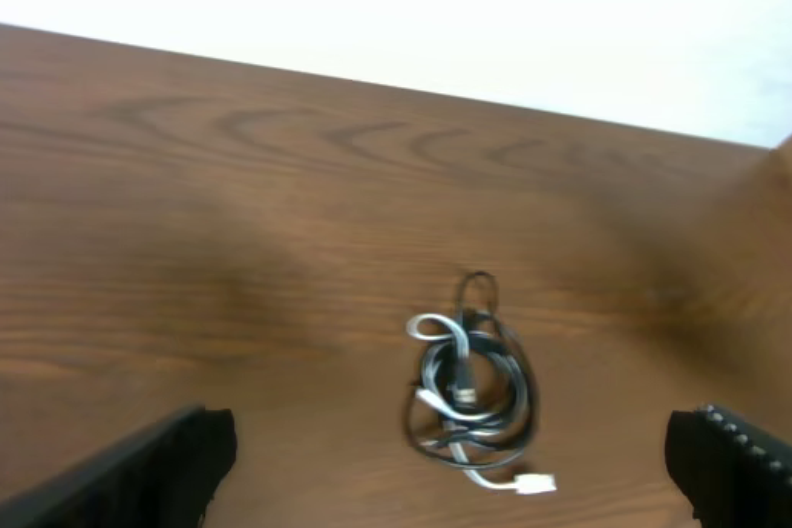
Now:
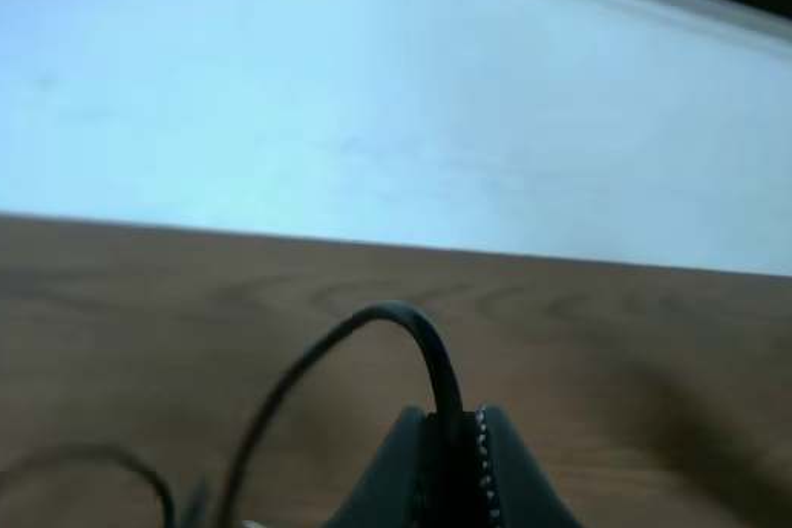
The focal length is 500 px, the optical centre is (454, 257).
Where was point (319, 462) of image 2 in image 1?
[233, 298]
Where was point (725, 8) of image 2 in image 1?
out of view
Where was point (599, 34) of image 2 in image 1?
out of view
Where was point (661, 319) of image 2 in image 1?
[605, 173]
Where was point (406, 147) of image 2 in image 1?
out of view
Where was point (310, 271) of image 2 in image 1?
[218, 97]
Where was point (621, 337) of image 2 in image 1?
[564, 188]
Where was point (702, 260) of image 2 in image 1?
[652, 118]
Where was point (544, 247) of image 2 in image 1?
[490, 90]
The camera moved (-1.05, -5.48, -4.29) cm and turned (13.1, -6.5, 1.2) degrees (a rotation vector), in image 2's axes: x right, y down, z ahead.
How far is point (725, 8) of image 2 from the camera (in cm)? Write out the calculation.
Same point in image 1: out of view, so can't triangulate
Depth ~ 54.1 cm
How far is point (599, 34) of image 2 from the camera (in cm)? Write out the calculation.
Same point in image 1: out of view, so can't triangulate
Depth ~ 52.3 cm
